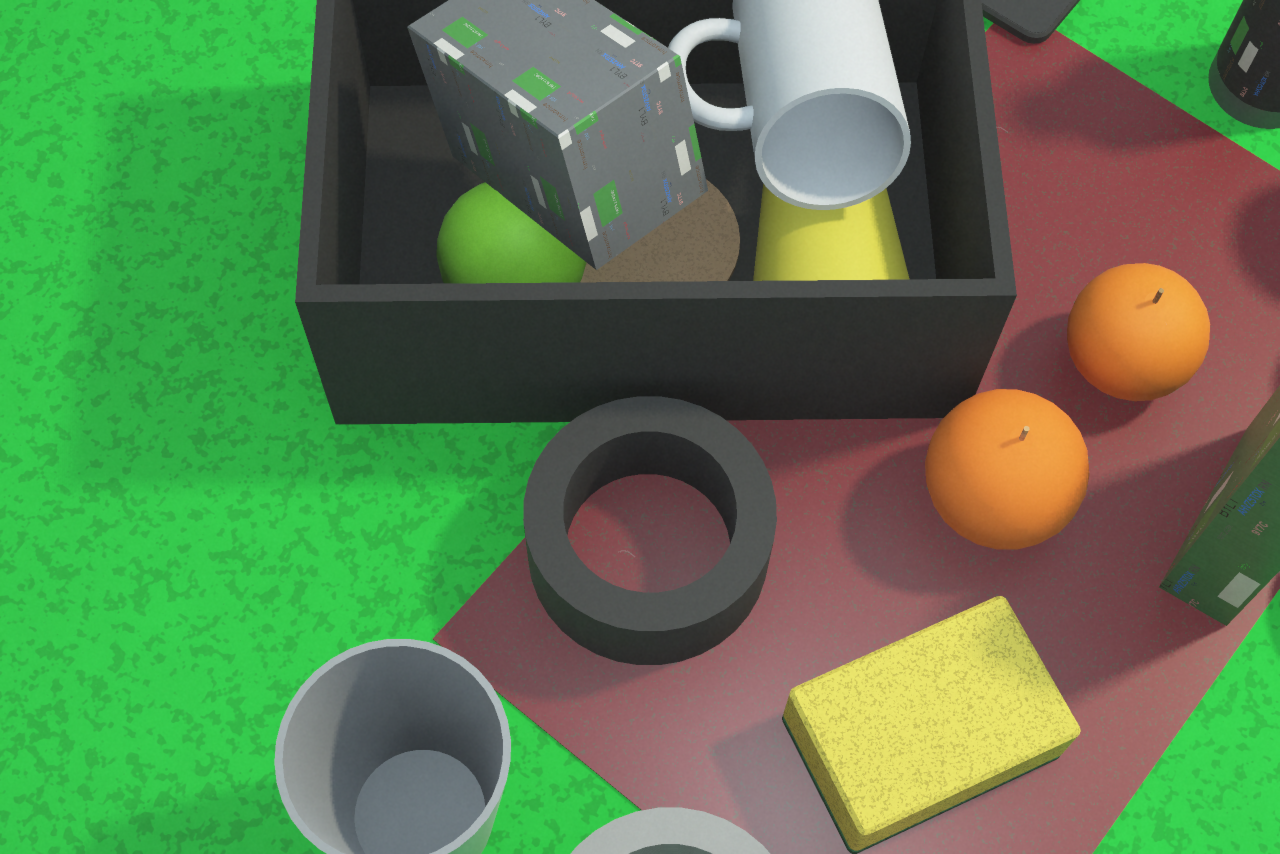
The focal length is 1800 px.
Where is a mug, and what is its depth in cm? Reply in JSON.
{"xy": [801, 66], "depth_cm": 77.2}
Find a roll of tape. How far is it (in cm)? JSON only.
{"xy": [662, 451], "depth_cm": 82.0}
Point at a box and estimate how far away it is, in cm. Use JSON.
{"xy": [564, 116], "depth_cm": 73.1}
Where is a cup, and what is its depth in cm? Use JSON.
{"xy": [394, 752], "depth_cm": 78.1}
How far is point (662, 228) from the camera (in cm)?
89.3
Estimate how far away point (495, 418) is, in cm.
85.1
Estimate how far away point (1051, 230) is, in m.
0.904
